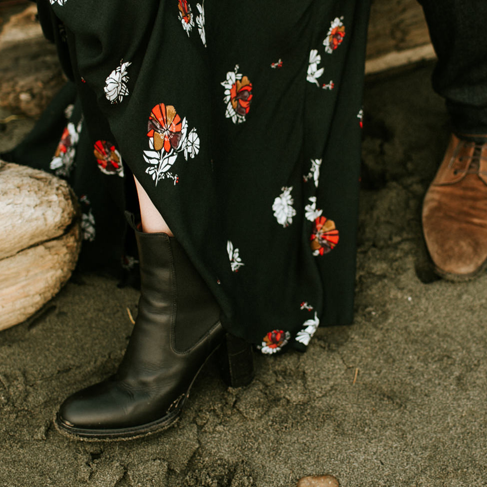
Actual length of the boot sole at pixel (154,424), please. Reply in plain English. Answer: The physical length of the boot sole at pixel (154,424) comes to roughly 8.8 inches.
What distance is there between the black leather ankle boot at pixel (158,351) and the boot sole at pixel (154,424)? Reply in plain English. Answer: The distance from the black leather ankle boot at pixel (158,351) to the boot sole at pixel (154,424) is 3.4 inches.
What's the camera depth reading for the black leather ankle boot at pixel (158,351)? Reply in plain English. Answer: Seen from the camera, the black leather ankle boot at pixel (158,351) lies at a depth of 36.3 inches.
